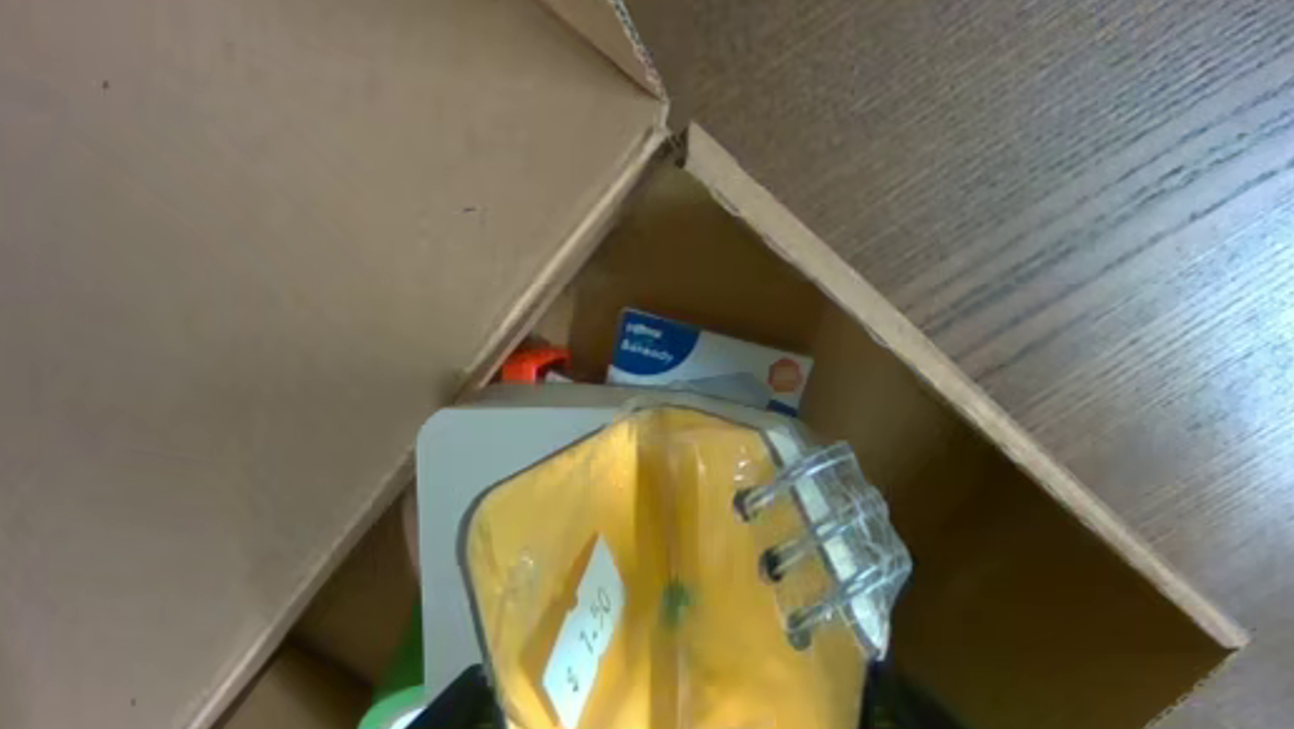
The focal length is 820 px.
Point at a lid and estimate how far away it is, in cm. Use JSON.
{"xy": [255, 172], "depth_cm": 12.9}
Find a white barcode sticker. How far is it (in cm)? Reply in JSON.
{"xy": [601, 594], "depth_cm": 8.8}
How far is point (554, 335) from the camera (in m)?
0.221
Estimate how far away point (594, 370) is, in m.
0.224
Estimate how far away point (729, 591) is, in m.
0.086
